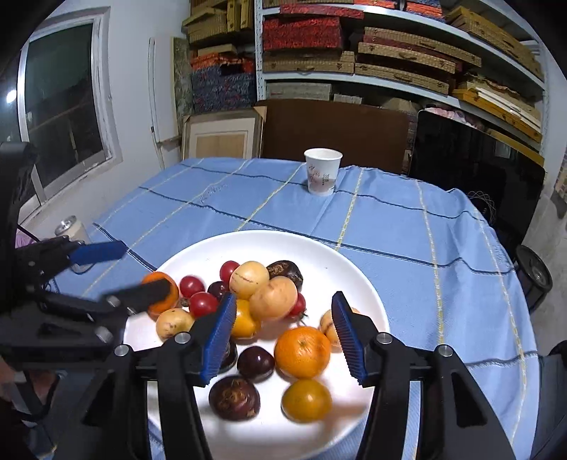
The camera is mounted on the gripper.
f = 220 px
Ranking the spot at pixel [116, 205] and the spot at pixel [317, 127] by depth, the farther comes out as the spot at pixel [317, 127].
Straight-line distance, the spot at pixel [317, 127] to the spot at pixel [359, 113]: 25 centimetres.
The depth of the spot at pixel [237, 132] is 121 centimetres.
The estimated depth of the spot at pixel [359, 113] from the camera is 97 centimetres.
For the spot at pixel [217, 193] versus the spot at pixel [220, 405], closer to the camera is the spot at pixel [220, 405].
